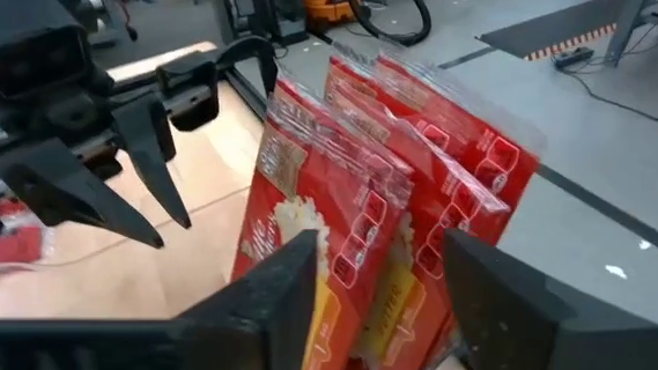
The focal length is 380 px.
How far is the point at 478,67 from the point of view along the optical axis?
2.185 metres

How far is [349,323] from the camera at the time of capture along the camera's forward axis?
164mm

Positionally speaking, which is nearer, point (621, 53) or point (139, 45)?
point (621, 53)

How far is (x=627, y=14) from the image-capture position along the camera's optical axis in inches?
71.77

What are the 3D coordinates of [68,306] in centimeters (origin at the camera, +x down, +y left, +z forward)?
(9.8, 20.9, 30.7)

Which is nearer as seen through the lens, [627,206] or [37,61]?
[37,61]

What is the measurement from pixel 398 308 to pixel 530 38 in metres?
2.749

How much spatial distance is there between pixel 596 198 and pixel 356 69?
1.539 meters

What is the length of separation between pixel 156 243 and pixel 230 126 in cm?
30.1

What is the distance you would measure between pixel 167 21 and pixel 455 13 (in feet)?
7.963

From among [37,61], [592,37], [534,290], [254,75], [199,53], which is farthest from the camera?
[592,37]

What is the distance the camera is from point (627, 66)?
200.0cm

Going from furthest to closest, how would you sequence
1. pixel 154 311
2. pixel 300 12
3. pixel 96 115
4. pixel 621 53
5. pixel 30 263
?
1. pixel 300 12
2. pixel 621 53
3. pixel 30 263
4. pixel 154 311
5. pixel 96 115

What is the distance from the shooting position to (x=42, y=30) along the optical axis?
179mm

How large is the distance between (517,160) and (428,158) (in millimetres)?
33

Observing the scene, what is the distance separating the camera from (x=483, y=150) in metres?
0.147

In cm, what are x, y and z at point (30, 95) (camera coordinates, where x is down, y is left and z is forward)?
(-4.8, 15.8, 20.2)

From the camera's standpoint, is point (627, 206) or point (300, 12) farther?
point (300, 12)

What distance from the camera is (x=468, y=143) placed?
5.92 inches

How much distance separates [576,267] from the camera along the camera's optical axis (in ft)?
3.868

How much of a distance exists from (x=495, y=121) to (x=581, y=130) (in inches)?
74.11

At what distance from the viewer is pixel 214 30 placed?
2.974m

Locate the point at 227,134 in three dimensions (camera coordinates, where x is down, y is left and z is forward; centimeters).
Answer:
(-6.2, 12.5, 46.6)
